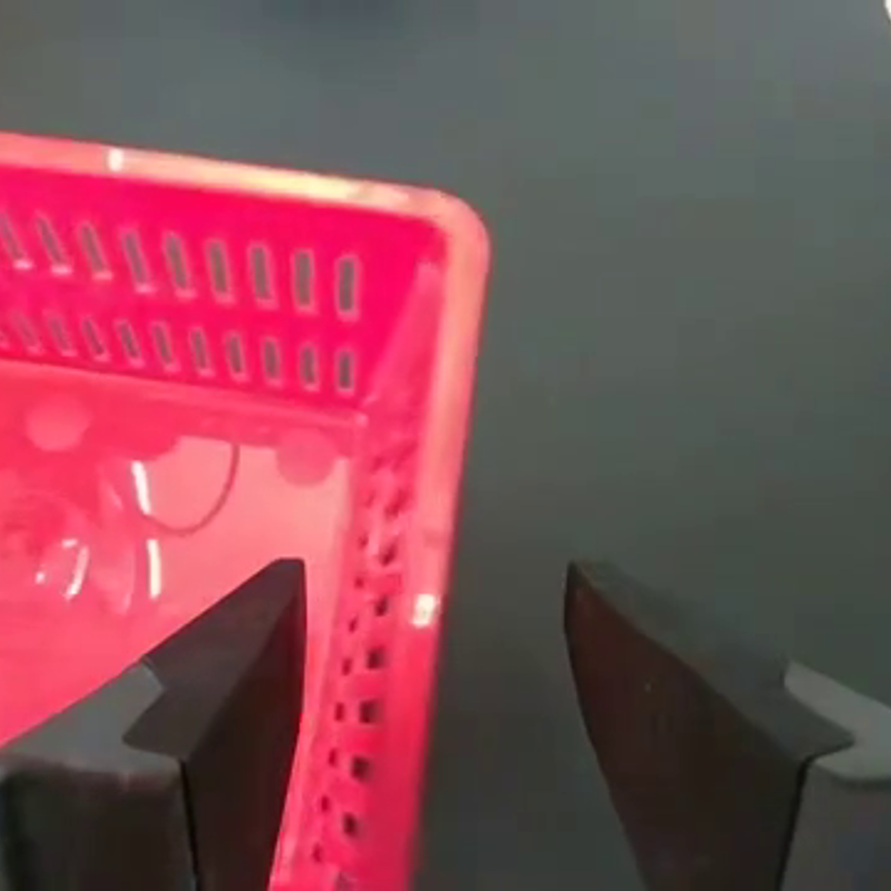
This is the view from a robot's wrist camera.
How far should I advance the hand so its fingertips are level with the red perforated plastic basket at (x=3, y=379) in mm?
62
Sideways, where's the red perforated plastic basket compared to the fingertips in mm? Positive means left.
84
